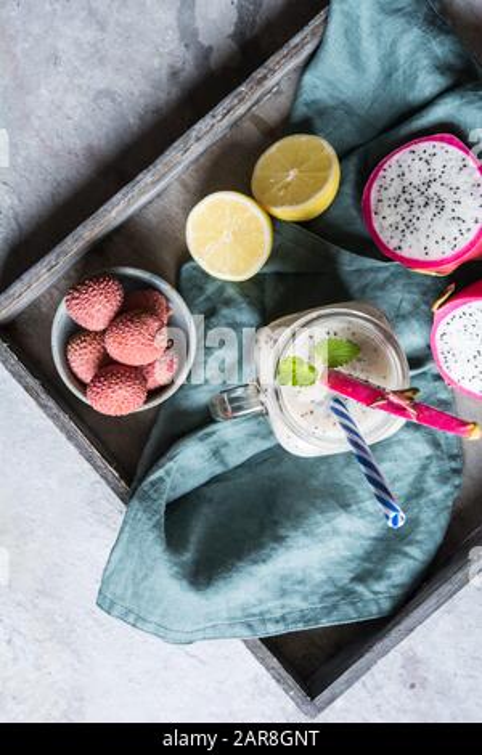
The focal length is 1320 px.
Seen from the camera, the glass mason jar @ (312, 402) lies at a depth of 78.1 centimetres.
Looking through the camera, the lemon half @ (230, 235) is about 82.5 centimetres away.
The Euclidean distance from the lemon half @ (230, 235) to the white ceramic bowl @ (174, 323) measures 6.7 centimetres.
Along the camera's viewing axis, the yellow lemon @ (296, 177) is 82.1 centimetres out.
